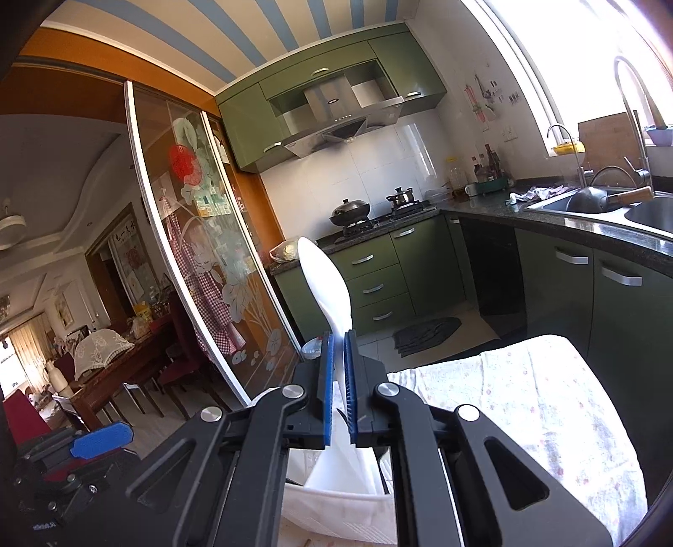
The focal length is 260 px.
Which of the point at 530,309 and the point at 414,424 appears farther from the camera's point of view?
the point at 530,309

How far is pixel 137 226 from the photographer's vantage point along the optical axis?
8.258 ft

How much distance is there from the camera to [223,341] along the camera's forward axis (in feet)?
3.75

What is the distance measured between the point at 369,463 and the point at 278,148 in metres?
1.98

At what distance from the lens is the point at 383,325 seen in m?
1.85

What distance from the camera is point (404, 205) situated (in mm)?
1835

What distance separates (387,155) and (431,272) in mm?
1070

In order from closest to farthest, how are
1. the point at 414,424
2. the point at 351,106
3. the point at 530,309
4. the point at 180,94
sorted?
1. the point at 414,424
2. the point at 530,309
3. the point at 180,94
4. the point at 351,106

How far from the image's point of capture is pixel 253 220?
186.6 cm

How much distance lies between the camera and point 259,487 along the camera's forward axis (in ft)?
0.13

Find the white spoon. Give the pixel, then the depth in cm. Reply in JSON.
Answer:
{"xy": [326, 286], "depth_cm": 12.9}

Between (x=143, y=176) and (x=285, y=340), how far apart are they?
1363mm

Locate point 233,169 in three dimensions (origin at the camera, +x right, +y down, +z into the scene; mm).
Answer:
(-777, -835, 1768)

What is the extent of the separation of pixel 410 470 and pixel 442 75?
2233 mm

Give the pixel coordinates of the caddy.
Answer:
(337, 505)

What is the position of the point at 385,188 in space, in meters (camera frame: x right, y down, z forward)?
(0.432, -0.750, 2.069)

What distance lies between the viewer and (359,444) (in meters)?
0.06

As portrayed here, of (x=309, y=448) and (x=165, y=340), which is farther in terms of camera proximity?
(x=165, y=340)

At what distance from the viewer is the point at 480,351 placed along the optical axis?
4.109 feet
